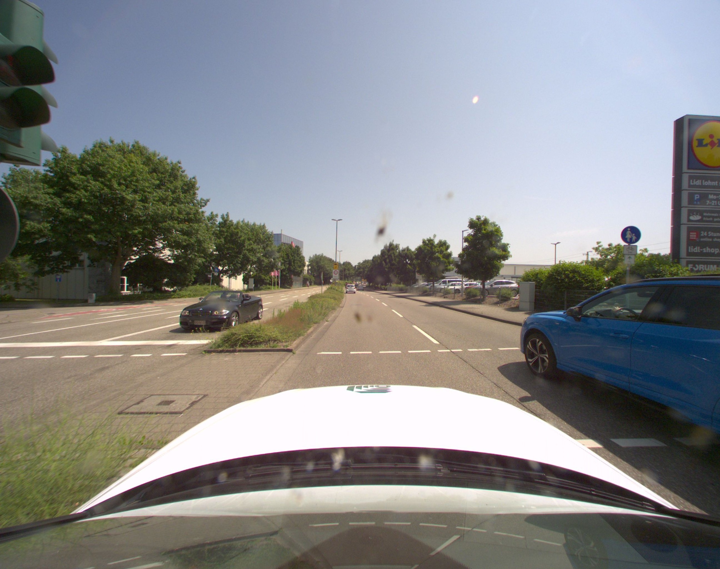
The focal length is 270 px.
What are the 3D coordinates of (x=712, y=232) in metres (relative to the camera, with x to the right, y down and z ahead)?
(13.03, -1.86, 10.11)

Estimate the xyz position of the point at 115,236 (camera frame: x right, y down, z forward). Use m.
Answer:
(-23.37, -4.27, 25.25)

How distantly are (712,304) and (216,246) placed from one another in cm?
4572

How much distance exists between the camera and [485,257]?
19.3 metres

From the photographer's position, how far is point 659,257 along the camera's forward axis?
33.1 feet

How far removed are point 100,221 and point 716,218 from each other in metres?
37.5

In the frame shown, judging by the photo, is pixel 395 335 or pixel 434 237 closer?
pixel 395 335

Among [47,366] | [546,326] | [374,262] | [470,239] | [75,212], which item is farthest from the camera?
[374,262]

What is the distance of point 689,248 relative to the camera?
10083mm

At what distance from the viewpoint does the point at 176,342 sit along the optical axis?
7340 millimetres

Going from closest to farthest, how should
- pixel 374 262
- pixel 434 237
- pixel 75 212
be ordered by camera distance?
1. pixel 75 212
2. pixel 434 237
3. pixel 374 262

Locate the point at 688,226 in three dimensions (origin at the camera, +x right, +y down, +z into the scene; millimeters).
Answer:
(12094, -2080, 10072)

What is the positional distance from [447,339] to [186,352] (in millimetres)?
6460

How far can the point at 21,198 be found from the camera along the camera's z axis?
1.64m

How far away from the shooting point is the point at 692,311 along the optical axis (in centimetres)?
250

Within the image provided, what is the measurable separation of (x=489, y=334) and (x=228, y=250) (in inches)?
1943

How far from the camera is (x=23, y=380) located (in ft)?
14.5

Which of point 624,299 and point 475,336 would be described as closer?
point 624,299

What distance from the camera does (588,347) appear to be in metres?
3.43

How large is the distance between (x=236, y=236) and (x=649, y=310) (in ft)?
139

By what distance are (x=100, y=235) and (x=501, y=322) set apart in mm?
30108

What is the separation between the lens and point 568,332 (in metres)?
3.75

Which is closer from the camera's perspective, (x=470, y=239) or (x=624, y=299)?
(x=624, y=299)
